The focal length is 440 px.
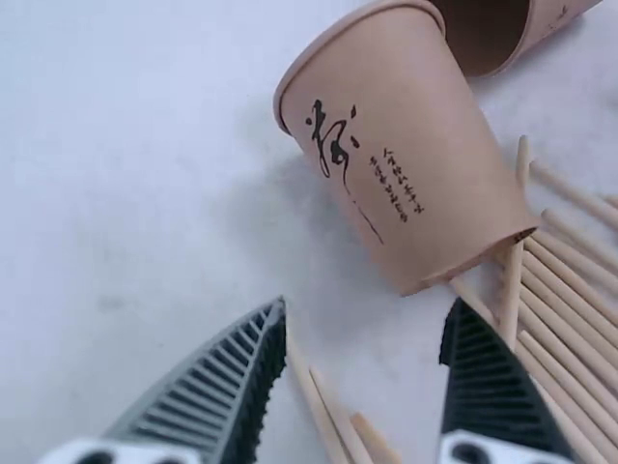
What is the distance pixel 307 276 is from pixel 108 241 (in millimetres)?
85

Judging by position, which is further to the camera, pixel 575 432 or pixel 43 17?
pixel 43 17

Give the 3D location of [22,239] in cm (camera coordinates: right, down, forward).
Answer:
(-11.8, 0.5, 18.8)

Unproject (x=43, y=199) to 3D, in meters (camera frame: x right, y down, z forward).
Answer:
(-0.113, -0.012, 0.195)

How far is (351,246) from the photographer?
0.563 feet

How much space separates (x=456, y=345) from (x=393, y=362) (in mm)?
44

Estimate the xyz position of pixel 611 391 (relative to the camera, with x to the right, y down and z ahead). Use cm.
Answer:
(9.9, 5.2, 13.9)

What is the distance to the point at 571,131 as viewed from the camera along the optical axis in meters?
0.183

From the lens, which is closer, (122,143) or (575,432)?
(575,432)

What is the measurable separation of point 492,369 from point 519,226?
0.041 meters

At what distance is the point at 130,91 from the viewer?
0.216 m

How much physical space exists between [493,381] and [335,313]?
0.070m

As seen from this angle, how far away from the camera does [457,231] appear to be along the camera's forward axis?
120 millimetres

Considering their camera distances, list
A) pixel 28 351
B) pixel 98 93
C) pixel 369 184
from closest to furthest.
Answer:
pixel 369 184
pixel 28 351
pixel 98 93

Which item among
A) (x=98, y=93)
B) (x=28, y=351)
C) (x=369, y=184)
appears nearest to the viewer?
(x=369, y=184)

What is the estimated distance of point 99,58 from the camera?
22.6 centimetres

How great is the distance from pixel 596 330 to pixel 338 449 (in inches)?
3.70

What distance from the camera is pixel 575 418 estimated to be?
0.137 metres

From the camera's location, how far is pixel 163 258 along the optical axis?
0.582 feet

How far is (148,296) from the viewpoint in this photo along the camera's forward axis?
172 mm

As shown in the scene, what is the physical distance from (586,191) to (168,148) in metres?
0.174

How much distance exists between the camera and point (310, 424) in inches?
5.84

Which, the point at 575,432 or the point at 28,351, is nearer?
the point at 575,432
